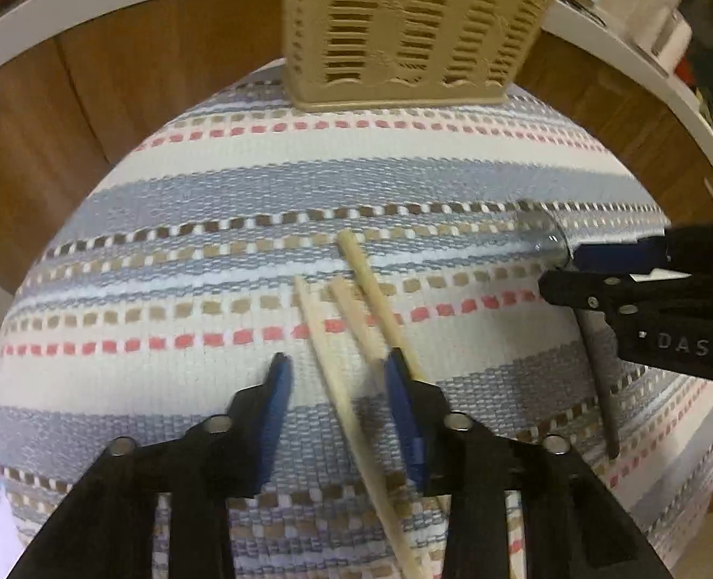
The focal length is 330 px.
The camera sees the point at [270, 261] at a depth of 14.8 cm.
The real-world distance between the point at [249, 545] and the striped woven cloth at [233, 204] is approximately 15.9 cm.
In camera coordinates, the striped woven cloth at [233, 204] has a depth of 15.6 cm.
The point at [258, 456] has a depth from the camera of 6.9 cm.
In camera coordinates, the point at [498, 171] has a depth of 19.7 cm.
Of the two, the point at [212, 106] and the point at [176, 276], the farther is the point at [212, 106].
